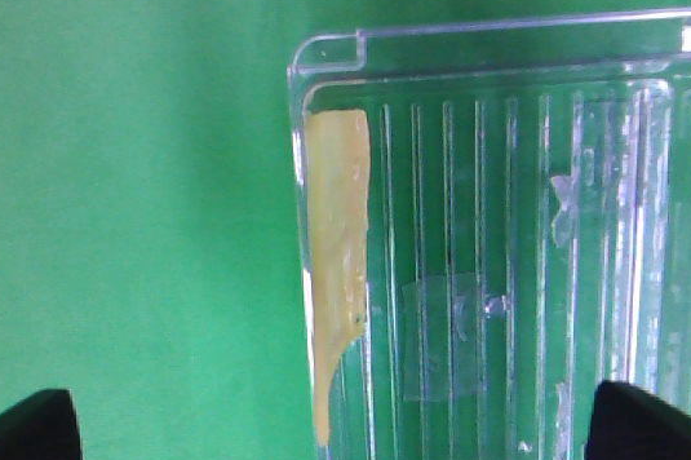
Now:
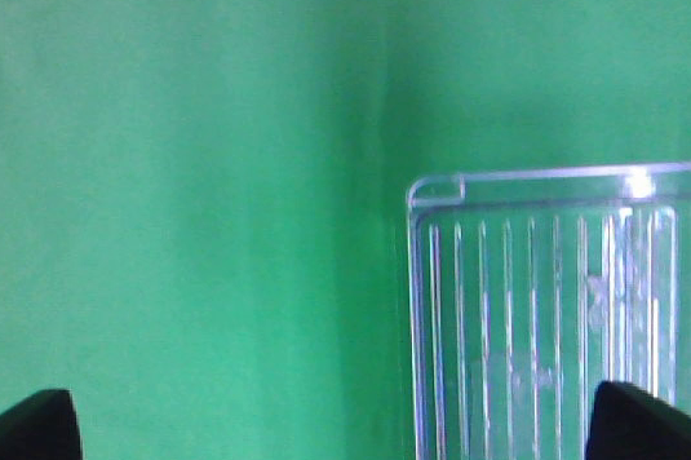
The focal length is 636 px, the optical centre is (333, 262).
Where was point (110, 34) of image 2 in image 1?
out of view
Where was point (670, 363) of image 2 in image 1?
[656, 286]
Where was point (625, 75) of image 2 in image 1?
out of view
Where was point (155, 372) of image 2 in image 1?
[11, 299]
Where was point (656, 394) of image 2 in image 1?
[636, 323]
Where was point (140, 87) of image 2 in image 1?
out of view
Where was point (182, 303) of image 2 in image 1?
[36, 213]
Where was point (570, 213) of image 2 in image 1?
[530, 91]
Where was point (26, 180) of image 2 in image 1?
out of view
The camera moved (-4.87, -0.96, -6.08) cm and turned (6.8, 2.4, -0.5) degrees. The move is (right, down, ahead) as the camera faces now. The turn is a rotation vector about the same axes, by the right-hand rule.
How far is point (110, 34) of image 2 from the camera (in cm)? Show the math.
Same point in image 1: out of view, so can't triangulate
Estimated depth ≈ 27.6 cm
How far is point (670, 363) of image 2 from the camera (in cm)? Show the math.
Same point in image 1: (656, 286)
Lens distortion: small
Corrected for the turn = (656, 286) rotated by (-6.8, -2.4, 0.5) degrees = (626, 364)
Parallax in x = 626 − 670 = -44 px
Pixels from centre = 626 − 333 = 293 px
Depth = (focal length × move right − pixels from centre × move ahead) / parallax = (636 × (-4.87) − 293 × (-6.08)) / (-44) = (-3097.32 − (-1781.44)) / (-44) = -1315.88 / (-44) = 29.9 cm
